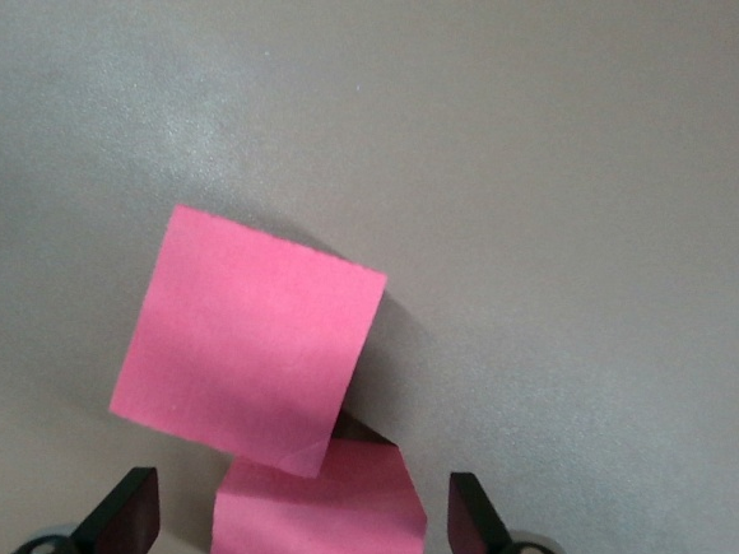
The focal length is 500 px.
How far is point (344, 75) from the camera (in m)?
0.185
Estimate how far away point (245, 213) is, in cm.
18.8
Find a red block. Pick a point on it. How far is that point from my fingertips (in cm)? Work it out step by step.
Where the fingertips would meet: pixel (304, 497), depth ≈ 16.4 cm
Red block: pixel (320, 541), depth ≈ 13.5 cm
Forward = object depth - fingertip depth = 13.5 - 16.4 = -2.9 cm
Right of the fingertips ≈ 0.6 cm
Down from the fingertips ≈ 0.1 cm
Straight-line distance = √(forward² + right² + down²) = √((-2.9)² + 0.6² + 0.1²) = 3.0 cm
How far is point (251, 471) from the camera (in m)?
0.151
